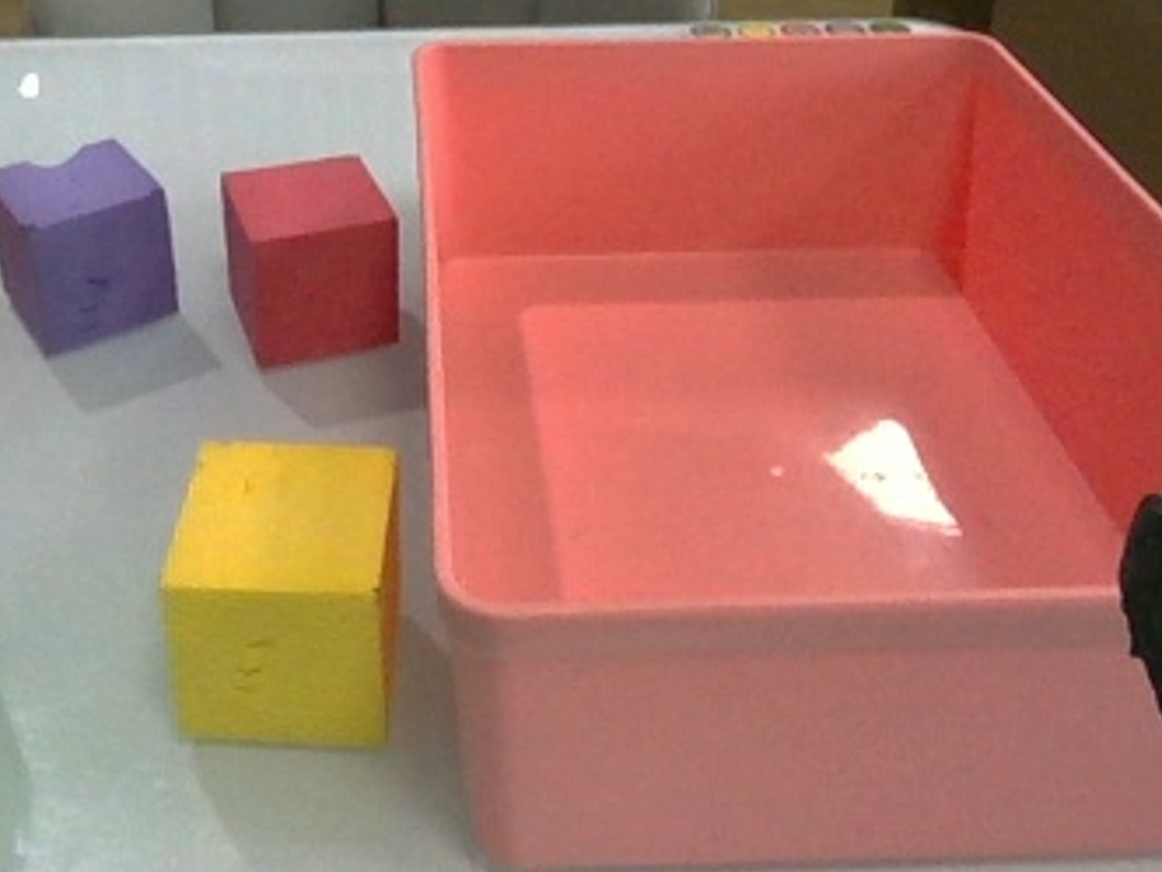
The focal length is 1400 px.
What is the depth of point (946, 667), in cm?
31.9
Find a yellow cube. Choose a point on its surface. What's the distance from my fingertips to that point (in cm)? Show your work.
Where the fingertips would meet: at (488, 543), depth: about 10.0 cm
Yellow cube: at (285, 544), depth: about 38.7 cm
Ahead = object depth - fingertip depth = 38.7 - 10.0 = 28.7 cm
Right of the fingertips: about -3.4 cm
Down from the fingertips: about 6.5 cm
Straight-line distance = sqrt(ahead^2 + right^2 + down^2) = sqrt(28.7^2 + (-3.4)^2 + 6.5^2) = 29.6 cm
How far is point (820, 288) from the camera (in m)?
0.603
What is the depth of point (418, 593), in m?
0.460
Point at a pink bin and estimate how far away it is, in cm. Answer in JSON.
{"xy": [820, 351], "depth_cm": 56.5}
